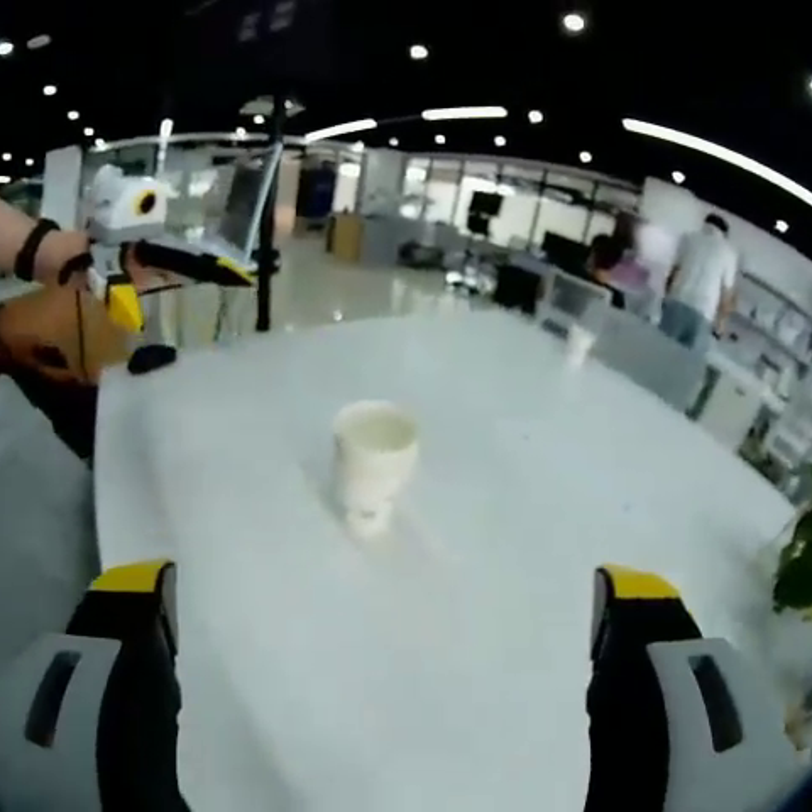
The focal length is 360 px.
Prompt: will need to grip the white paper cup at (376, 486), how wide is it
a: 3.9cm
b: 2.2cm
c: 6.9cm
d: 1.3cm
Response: c: 6.9cm

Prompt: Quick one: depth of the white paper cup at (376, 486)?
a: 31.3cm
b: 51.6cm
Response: a: 31.3cm

